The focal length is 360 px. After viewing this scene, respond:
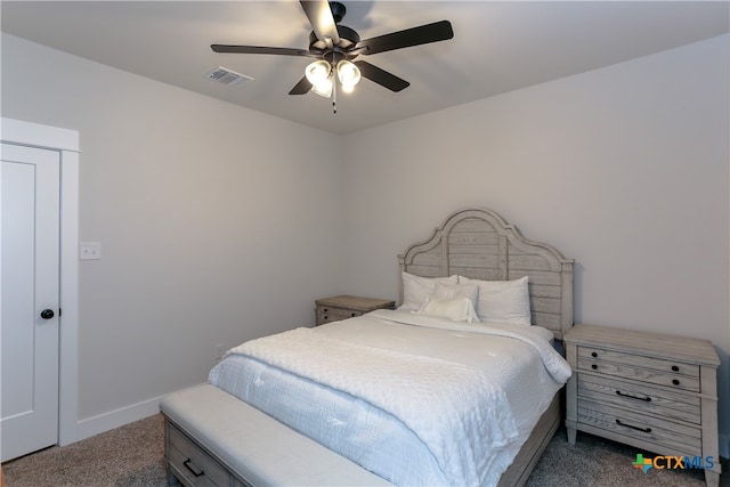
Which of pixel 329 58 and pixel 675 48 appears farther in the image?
pixel 675 48

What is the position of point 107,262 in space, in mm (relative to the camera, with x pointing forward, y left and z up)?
(2662, 1878, -142)

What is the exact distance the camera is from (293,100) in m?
3.29

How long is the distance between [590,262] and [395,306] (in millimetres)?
1846

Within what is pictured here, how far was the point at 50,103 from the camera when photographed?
95.0 inches

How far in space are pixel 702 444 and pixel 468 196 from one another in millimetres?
2255

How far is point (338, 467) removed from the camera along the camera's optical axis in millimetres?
1414

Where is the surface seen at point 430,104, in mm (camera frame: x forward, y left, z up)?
(3373, -607, 1288)

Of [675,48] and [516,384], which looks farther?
[675,48]

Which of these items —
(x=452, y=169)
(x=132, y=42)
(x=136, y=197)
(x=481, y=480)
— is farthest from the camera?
(x=452, y=169)

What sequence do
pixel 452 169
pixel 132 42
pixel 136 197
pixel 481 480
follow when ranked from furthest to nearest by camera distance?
pixel 452 169 → pixel 136 197 → pixel 132 42 → pixel 481 480

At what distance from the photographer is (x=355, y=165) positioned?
429cm

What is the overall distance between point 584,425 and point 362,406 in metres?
1.73

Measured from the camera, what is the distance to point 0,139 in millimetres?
2207

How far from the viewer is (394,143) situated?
3.91 metres

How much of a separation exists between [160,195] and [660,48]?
374 centimetres

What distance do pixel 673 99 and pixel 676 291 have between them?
4.20 ft

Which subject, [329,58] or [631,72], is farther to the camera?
[631,72]

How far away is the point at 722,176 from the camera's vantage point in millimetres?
2283

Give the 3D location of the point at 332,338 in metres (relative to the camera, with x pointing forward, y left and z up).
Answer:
(2.32, 0.21, -0.60)

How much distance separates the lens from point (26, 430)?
2.32m

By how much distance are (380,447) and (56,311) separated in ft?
7.86

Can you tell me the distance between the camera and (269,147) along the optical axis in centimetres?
367
